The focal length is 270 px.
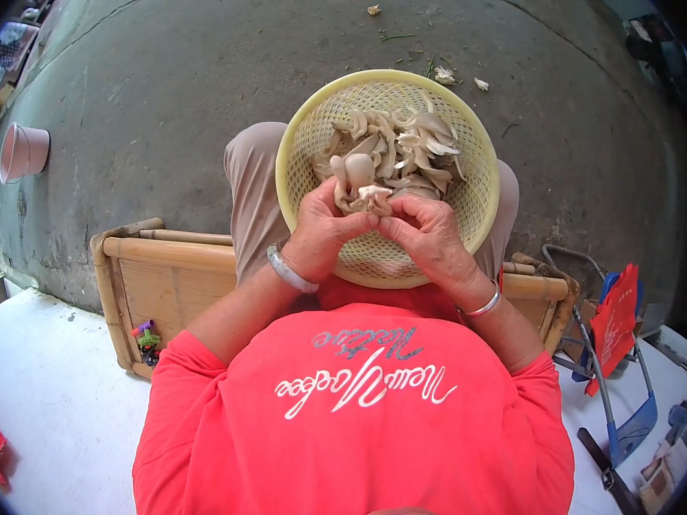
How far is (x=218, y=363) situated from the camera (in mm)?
254

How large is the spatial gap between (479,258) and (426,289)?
3.96 inches

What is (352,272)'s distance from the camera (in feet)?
1.107

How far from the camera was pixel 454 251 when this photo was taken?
0.251 metres

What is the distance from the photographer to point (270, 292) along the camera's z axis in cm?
27.2

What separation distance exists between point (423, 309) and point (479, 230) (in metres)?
0.131

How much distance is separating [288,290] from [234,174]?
7.31 inches

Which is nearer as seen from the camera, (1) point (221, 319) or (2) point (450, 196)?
(1) point (221, 319)

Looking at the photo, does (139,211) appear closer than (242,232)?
No

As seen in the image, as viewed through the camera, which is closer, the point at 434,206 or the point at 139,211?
the point at 434,206

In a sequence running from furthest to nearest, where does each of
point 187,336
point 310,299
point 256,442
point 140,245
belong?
point 140,245
point 310,299
point 187,336
point 256,442

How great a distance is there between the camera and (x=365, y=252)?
39.7 centimetres

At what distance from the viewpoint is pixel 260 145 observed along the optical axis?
31.5 cm

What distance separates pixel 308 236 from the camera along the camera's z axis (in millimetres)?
262

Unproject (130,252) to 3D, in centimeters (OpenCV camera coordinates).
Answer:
(-50.4, -1.5, 48.0)

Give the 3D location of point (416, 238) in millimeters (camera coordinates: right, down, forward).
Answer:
(72, -19, 255)

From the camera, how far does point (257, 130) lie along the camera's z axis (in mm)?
321

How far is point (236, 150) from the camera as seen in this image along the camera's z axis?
1.082 ft

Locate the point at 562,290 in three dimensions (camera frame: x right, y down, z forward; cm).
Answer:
(60.0, 8.5, 53.9)

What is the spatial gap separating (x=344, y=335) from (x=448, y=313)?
7.50 inches

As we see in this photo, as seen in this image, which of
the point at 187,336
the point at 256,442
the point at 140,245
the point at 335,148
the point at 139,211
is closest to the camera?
the point at 256,442

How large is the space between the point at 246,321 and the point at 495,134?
92.6 centimetres

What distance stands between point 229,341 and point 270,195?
0.187 metres
